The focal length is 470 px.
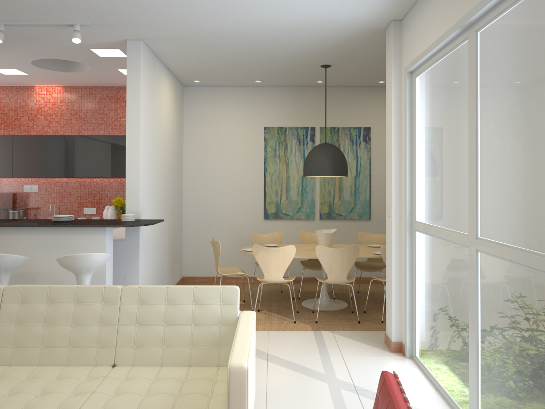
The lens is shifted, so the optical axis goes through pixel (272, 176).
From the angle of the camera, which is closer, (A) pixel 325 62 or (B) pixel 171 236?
(A) pixel 325 62

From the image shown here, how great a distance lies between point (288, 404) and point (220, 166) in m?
4.70

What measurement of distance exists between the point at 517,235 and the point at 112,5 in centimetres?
370

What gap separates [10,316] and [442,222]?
123 inches

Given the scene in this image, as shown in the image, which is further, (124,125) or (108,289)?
(124,125)

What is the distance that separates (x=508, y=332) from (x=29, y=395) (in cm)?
267

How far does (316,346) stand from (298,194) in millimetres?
3282

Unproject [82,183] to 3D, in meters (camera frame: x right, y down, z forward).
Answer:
(-3.08, 0.11, 7.66)

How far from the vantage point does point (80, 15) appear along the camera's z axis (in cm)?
445

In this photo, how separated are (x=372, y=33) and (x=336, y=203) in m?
3.30

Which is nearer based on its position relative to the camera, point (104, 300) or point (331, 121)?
point (104, 300)

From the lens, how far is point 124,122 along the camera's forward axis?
25.2 feet

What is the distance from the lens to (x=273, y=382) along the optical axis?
3.82 metres

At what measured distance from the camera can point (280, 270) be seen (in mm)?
5494

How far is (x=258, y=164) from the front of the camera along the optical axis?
302 inches

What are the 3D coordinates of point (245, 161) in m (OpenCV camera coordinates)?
(-0.45, -0.25, 7.66)

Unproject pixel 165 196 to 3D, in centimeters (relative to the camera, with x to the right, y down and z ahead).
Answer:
(-145, 27, 639)

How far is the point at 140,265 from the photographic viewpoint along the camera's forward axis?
5.21 m

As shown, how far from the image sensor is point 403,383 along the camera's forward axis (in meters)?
3.81

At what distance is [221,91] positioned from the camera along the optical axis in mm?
7679

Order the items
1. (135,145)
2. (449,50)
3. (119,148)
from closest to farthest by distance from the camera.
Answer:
(449,50) < (135,145) < (119,148)

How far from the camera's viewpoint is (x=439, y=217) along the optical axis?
3700 mm

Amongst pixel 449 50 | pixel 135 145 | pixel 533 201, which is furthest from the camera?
pixel 135 145
